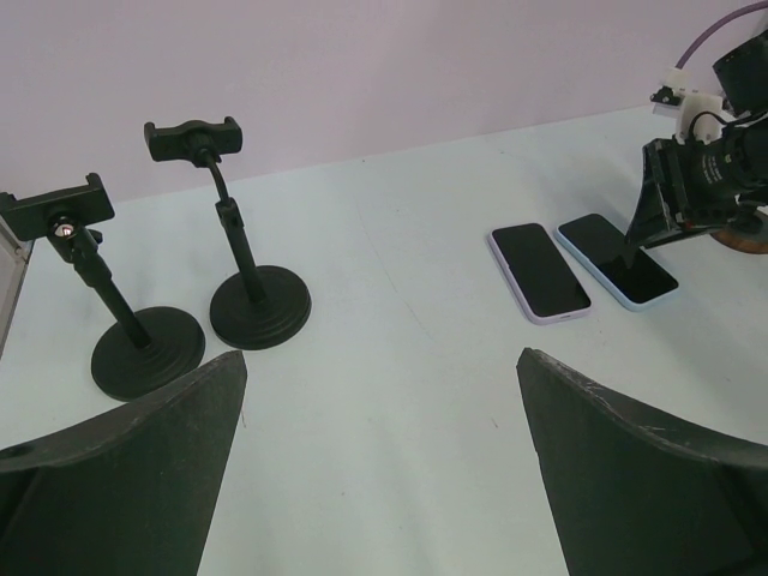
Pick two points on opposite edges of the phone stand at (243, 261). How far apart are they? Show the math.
Real size ≈ 23.1 cm
Endpoints: (193, 122), (274, 346)
Size in pixels = √((274 − 193)² + (346 − 122)²) = 238 px
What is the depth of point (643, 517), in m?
0.08
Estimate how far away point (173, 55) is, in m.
0.54
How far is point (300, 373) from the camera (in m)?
0.48
